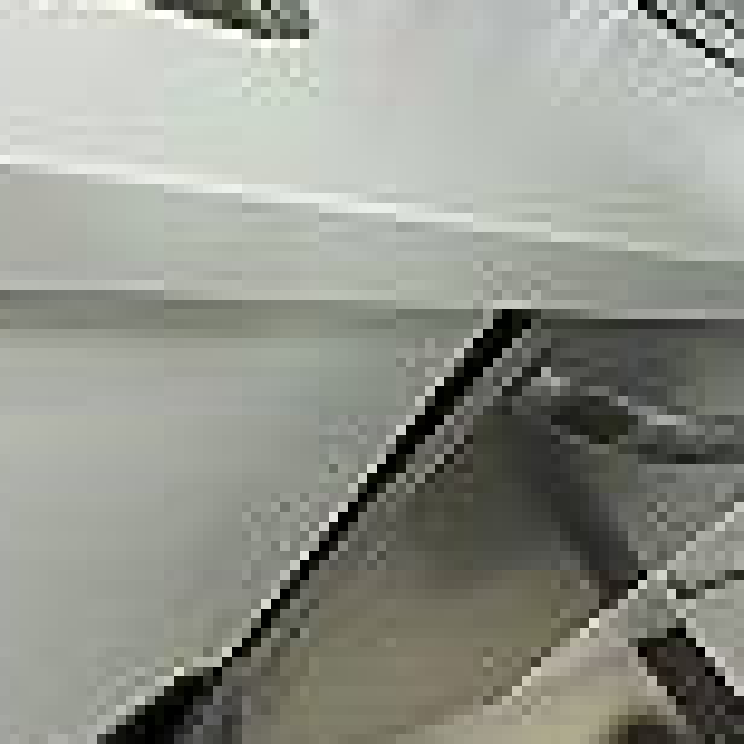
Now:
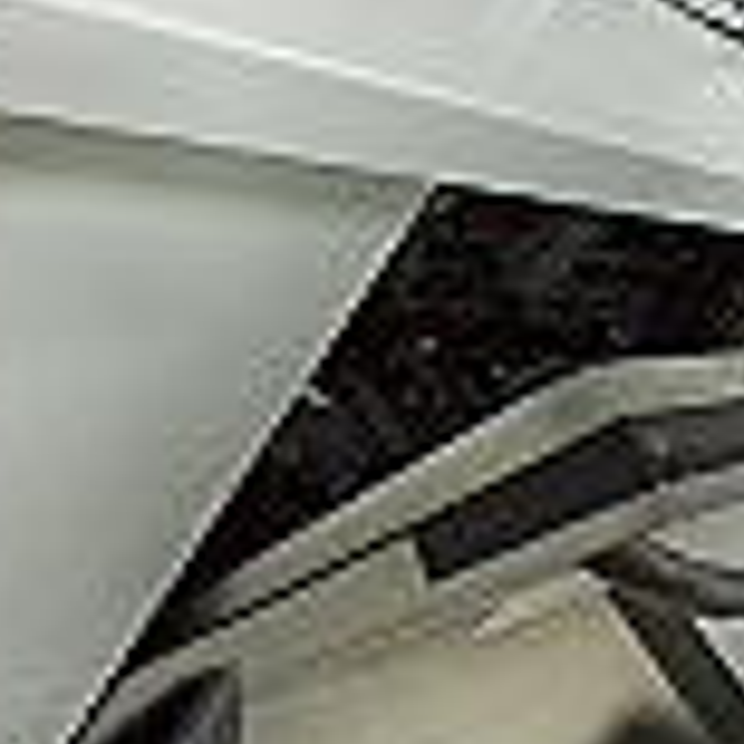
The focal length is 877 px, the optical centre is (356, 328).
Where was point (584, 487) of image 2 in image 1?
moved
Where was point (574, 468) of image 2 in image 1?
moved
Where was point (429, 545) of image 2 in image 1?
moved
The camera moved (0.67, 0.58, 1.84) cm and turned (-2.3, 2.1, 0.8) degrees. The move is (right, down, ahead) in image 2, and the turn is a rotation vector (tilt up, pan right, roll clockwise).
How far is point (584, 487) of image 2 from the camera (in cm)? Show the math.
Match in image 1: it moved, so can't triangulate
Depth by eye ≈ 36.3 cm
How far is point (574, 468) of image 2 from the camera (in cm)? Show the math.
Match in image 1: it moved, so can't triangulate
Depth by eye ≈ 36.7 cm
